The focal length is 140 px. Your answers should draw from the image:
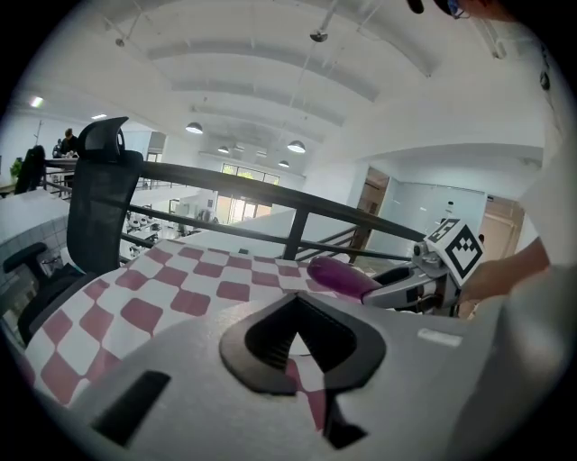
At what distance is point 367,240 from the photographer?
4.21 m

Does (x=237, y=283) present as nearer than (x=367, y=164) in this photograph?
Yes

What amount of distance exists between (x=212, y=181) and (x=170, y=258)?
1.066 ft

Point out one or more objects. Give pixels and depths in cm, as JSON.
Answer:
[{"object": "eggplant", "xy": [342, 276], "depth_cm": 18.5}]

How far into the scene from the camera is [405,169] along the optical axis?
2752mm

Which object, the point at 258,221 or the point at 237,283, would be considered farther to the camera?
the point at 258,221

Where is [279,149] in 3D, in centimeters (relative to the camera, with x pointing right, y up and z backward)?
(-57.6, 359.4, -552.0)

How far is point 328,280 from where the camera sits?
18.7 centimetres

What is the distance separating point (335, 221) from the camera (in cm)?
237.6

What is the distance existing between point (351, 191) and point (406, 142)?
1.80 meters

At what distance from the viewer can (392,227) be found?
0.73m

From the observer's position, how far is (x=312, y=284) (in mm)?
446

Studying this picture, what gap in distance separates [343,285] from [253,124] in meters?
6.08

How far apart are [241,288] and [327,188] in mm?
4471

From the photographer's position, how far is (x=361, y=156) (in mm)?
2576

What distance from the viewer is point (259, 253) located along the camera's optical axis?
202.6 cm

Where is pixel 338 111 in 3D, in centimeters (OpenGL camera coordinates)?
(131.6, 337.1, -302.9)

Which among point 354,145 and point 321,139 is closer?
point 354,145
